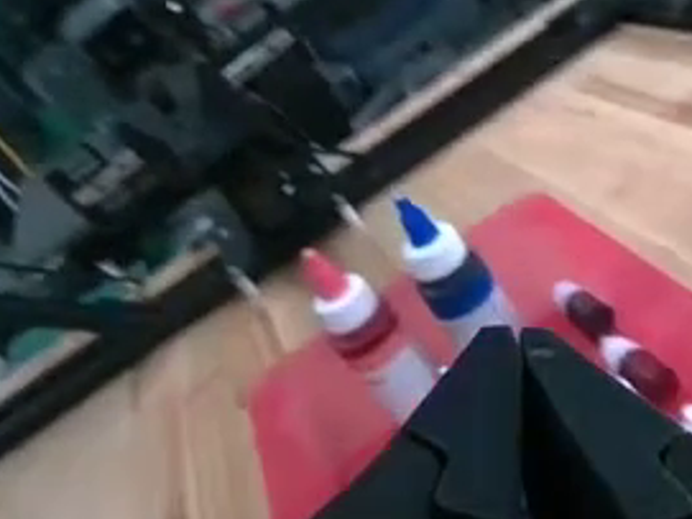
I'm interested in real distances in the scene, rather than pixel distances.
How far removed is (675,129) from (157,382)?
1.449 ft

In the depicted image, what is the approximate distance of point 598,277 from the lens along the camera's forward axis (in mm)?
413

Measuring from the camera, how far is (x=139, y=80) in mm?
533

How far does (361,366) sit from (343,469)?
8.2 cm

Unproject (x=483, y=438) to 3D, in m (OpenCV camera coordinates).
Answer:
(0.012, 0.016, 0.073)

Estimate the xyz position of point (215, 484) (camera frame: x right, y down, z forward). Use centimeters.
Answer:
(-7.6, 13.5, 51.8)

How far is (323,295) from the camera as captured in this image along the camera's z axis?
39.6cm

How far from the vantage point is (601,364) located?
396mm

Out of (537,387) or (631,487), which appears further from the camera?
(537,387)

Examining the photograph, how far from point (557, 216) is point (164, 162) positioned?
251 millimetres

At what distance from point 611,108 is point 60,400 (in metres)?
0.524

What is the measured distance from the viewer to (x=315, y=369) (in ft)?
1.470

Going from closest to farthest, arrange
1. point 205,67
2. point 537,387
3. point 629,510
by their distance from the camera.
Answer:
1. point 629,510
2. point 537,387
3. point 205,67

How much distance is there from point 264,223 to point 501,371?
0.649 m

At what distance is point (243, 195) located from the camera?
722mm

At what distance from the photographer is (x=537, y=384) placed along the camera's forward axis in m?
0.086

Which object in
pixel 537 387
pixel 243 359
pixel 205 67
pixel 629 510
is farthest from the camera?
pixel 243 359

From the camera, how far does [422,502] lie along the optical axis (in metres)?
0.063

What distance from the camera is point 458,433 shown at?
2.94 inches

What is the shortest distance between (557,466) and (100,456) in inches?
23.85

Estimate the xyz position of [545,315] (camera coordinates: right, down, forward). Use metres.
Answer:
(0.112, 0.031, 0.457)

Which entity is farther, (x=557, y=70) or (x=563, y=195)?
(x=557, y=70)

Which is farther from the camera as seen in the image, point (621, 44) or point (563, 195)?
point (621, 44)
